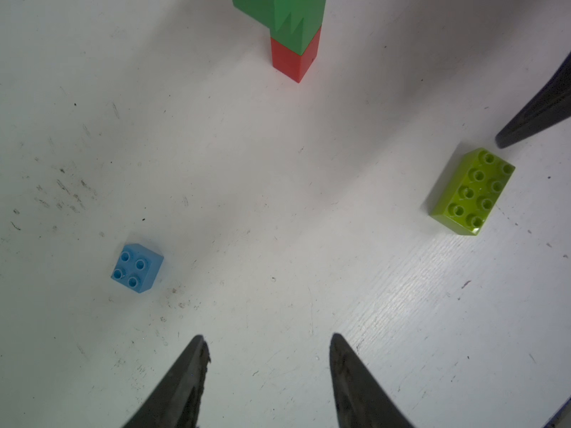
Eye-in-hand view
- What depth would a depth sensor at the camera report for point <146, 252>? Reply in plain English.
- The camera is separated from point <146, 252> by 8.7 inches.
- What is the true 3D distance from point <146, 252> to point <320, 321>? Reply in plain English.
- The distance separating point <146, 252> and point <320, 321> is roughly 6.8 inches.
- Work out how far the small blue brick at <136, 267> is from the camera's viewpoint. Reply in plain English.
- The camera depth at the small blue brick at <136, 267> is 8.2 inches.
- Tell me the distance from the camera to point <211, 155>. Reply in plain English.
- Measured from the camera, point <211, 155> is 9.3 inches away.
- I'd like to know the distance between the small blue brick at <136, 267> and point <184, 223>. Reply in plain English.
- Straight-line distance, the small blue brick at <136, 267> to point <184, 223>: 2.2 inches.
